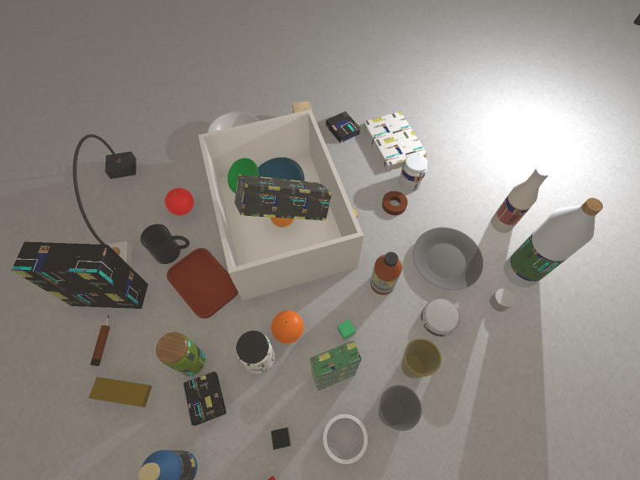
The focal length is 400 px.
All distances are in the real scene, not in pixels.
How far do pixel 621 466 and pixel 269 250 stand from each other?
89.6cm

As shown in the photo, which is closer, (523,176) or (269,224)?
(269,224)

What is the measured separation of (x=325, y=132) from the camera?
1.240m

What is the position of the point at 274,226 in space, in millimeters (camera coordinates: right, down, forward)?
(-123, -37, 1076)

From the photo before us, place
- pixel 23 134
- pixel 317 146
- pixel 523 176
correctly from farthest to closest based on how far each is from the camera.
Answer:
pixel 23 134, pixel 523 176, pixel 317 146

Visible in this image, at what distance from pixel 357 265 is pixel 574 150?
78.5 cm

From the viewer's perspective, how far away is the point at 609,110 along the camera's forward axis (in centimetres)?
128.0

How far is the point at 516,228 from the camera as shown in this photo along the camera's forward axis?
3.525 ft

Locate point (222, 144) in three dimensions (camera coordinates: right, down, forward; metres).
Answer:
(-0.258, -0.252, 1.049)

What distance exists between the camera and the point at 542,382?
2.910 feet

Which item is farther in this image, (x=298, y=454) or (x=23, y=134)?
(x=23, y=134)

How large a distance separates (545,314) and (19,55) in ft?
6.143

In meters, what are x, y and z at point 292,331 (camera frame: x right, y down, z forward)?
(-0.061, 0.203, 0.879)

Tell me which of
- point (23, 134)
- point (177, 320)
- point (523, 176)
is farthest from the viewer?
point (23, 134)

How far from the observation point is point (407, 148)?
116.9 centimetres

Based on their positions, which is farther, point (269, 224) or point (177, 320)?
point (269, 224)

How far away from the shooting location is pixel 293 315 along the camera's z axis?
89.8cm

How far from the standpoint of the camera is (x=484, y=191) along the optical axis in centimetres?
113.2

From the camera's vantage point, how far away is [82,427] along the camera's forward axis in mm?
849

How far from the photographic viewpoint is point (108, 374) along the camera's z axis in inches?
35.41

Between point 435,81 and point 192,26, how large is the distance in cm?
92.2

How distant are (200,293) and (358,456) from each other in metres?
0.516

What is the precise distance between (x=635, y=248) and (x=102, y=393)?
1.349 m
